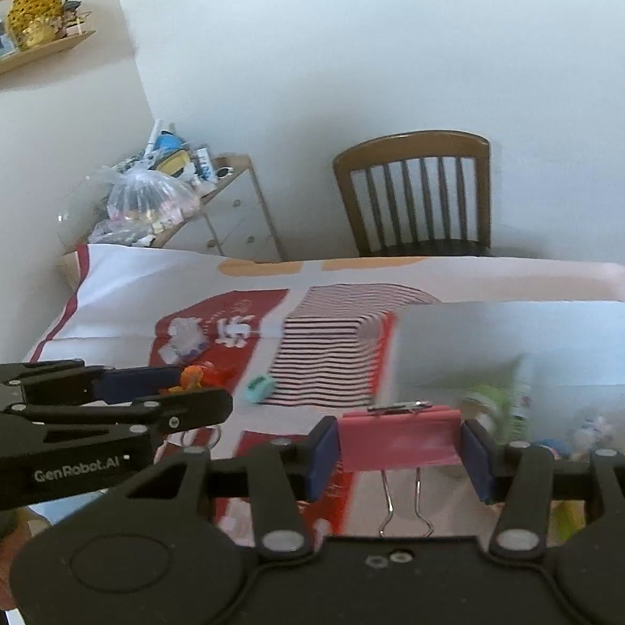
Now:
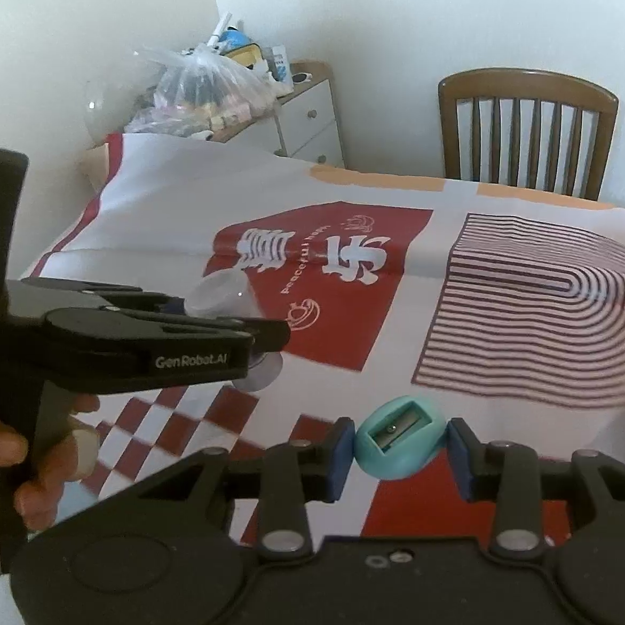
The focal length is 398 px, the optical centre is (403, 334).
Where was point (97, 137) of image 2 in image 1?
[68, 245]
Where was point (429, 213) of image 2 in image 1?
[286, 291]
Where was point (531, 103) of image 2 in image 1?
[416, 161]
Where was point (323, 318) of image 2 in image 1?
[214, 374]
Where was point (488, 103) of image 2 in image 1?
[379, 168]
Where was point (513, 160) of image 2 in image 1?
[411, 213]
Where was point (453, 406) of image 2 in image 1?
[272, 413]
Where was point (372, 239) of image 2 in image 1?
[244, 317]
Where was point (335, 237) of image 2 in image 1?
[223, 319]
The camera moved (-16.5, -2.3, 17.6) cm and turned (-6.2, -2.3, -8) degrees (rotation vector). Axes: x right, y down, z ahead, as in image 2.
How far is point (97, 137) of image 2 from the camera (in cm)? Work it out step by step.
Same point in image 1: (68, 245)
Lens distortion: too large to triangulate
Estimated depth ≈ 55.3 cm
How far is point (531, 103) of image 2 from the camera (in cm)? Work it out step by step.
Same point in image 1: (416, 161)
Lens distortion: too large to triangulate
Estimated depth ≈ 84.4 cm
